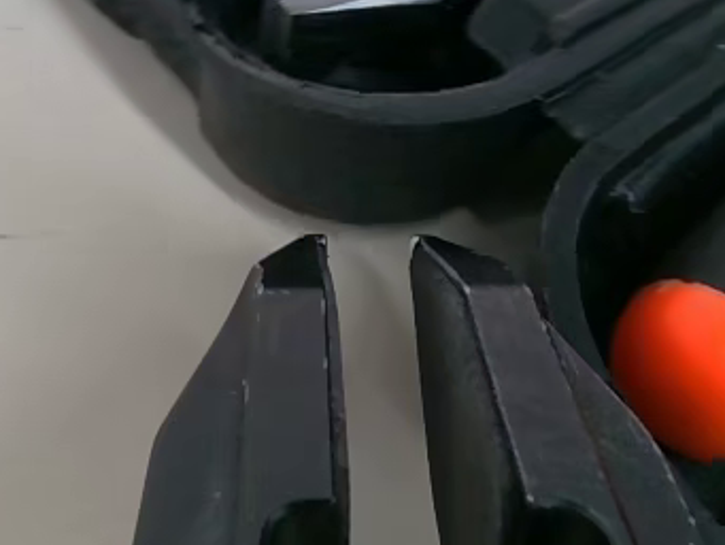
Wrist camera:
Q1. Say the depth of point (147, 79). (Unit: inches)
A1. About 5.2 inches from the camera.

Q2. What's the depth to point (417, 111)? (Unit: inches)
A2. Around 4.0 inches.

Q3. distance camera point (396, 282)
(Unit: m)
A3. Roughly 0.121 metres from the viewpoint.

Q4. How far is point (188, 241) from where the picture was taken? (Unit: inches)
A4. That's 4.6 inches.

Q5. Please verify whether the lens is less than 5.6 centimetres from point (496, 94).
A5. No

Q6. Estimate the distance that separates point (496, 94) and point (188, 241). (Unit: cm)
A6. It's about 4.7 centimetres.

